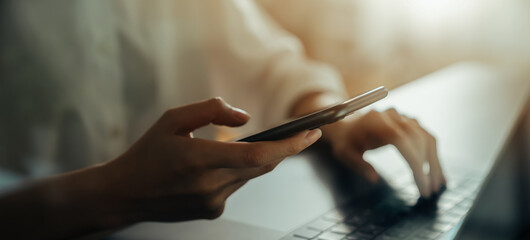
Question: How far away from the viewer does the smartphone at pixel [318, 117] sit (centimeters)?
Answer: 60.8

